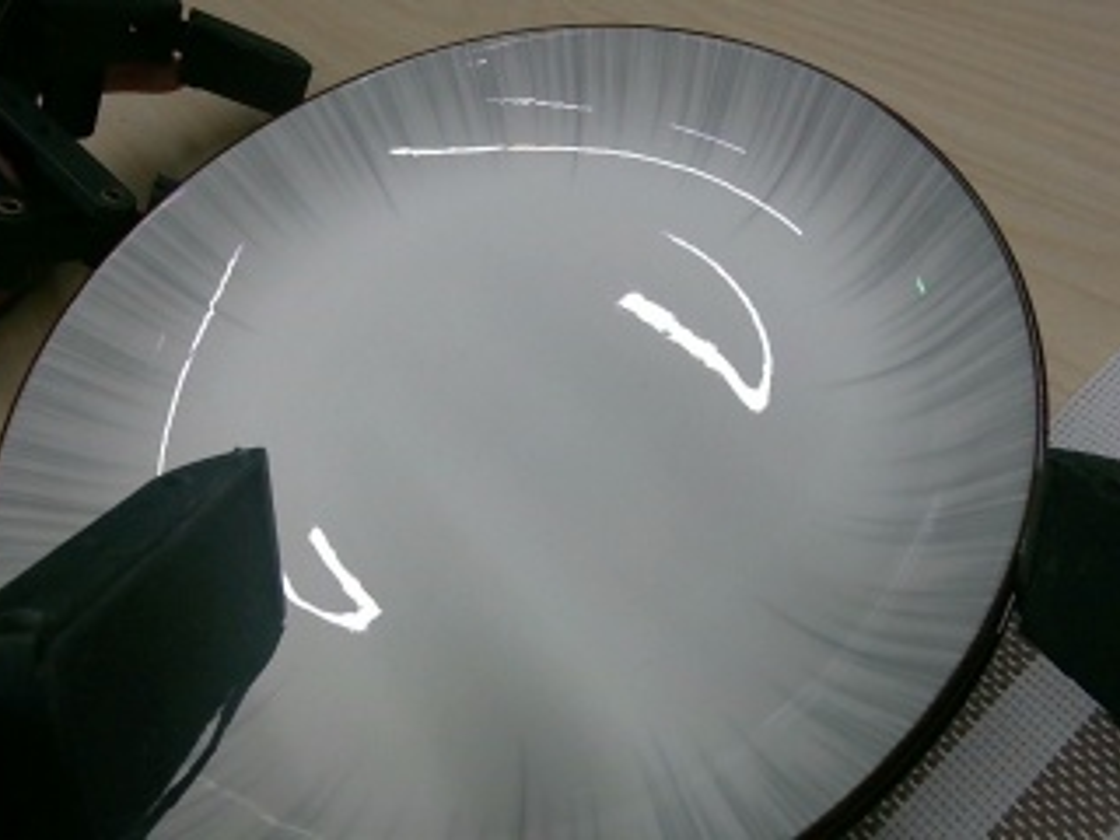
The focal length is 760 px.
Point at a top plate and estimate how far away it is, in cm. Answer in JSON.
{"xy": [589, 295], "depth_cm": 19.3}
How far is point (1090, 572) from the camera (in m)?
0.075
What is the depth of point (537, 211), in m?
0.202
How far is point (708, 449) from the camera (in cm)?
16.7
